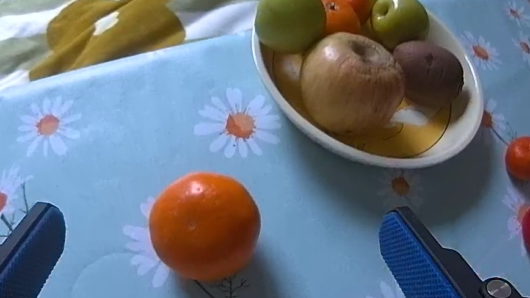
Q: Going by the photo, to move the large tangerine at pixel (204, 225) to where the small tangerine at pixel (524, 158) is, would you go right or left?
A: right
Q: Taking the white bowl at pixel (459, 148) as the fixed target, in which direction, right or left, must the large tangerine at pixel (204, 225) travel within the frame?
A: right
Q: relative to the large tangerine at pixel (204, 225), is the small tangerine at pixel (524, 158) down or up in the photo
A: up
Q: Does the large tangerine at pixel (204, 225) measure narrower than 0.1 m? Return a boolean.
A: true
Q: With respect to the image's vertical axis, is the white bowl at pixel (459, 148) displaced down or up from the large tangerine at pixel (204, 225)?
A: up
